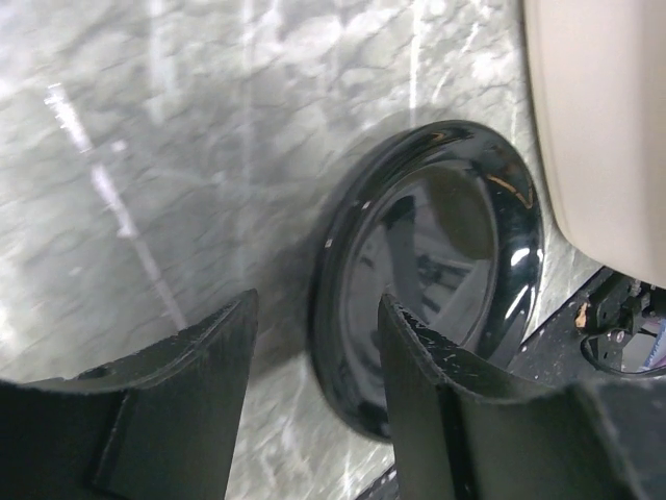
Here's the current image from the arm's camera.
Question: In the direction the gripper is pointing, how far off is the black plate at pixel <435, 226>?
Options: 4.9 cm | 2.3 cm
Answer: 4.9 cm

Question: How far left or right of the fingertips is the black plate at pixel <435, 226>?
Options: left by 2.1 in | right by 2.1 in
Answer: right by 2.1 in

